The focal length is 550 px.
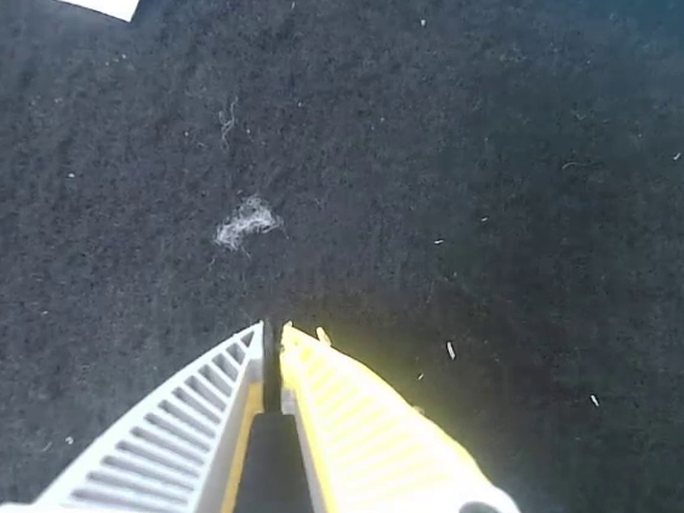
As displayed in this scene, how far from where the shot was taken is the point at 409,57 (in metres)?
0.162

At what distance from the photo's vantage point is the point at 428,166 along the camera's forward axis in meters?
0.157

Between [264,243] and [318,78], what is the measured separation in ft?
0.165

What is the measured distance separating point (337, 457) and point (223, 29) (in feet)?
0.409

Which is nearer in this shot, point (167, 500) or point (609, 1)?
point (167, 500)

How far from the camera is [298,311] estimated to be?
148 mm

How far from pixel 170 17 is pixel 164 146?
3.9cm

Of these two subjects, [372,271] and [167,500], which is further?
[372,271]

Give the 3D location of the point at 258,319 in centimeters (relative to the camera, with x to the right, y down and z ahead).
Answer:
(-2.2, 1.7, 14.7)

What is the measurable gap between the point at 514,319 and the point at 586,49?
83 millimetres

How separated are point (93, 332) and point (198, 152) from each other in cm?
5.6

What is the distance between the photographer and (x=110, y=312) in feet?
0.474

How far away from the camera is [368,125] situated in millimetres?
158

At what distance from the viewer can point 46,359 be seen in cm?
14.1

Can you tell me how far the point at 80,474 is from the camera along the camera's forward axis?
81 mm

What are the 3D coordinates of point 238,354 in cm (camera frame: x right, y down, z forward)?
(-2.3, 2.2, 12.2)

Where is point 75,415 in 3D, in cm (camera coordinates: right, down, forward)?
(-6.8, 4.1, 13.9)

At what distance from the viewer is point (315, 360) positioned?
0.391 ft

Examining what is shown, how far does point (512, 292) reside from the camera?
15.3 cm

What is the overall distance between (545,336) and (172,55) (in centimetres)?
13.0
